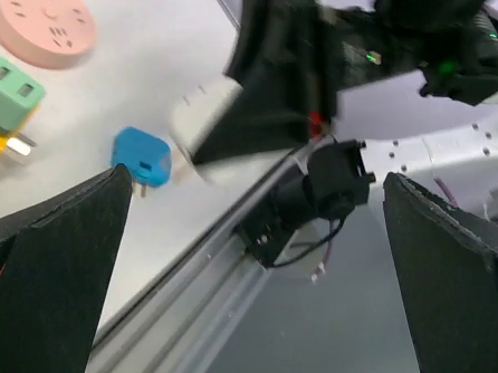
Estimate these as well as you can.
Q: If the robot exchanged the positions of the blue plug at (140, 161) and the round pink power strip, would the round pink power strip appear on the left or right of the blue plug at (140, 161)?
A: right
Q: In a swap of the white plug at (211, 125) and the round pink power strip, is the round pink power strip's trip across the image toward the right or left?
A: right
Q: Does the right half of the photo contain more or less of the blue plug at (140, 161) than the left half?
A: less
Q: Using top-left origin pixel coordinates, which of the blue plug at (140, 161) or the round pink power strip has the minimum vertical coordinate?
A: the round pink power strip
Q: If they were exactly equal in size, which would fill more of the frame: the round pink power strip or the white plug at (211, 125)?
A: the white plug
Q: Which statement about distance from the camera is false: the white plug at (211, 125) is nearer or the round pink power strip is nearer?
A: the round pink power strip is nearer
